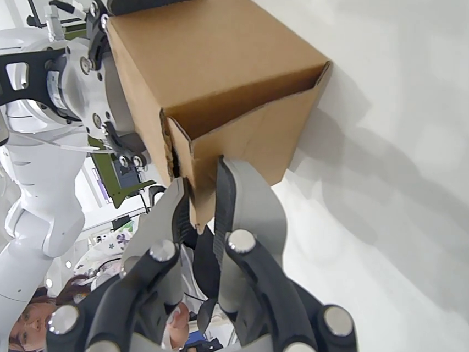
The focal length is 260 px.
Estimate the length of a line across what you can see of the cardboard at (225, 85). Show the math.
True span ≈ 11.8 cm
Opposite edges: (176, 3), (281, 178)
Span in pixels = √((281 - 176)² + (178 - 3)²) = 204 px
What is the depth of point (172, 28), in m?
0.12
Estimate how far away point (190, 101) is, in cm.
9.7
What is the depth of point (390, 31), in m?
0.08
